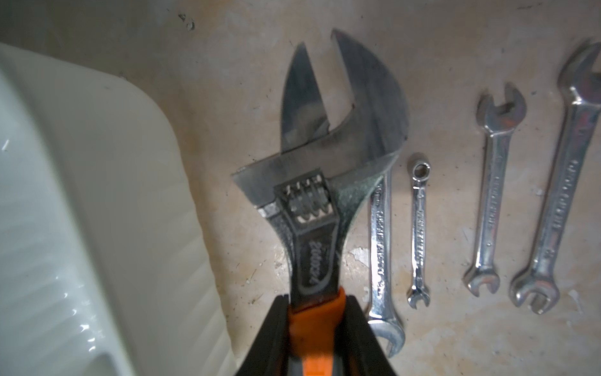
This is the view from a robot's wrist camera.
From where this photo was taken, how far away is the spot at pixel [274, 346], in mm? I'd estimate 71 millimetres.
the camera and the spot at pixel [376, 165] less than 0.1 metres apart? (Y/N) Y.
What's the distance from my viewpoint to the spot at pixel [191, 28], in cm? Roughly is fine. Roughly 13 centimetres.
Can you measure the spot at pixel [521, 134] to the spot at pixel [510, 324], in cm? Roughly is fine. Approximately 12 centimetres.
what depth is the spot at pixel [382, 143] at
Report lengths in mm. It's roughly 72 millimetres from the lens.
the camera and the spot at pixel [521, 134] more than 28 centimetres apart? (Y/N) N.
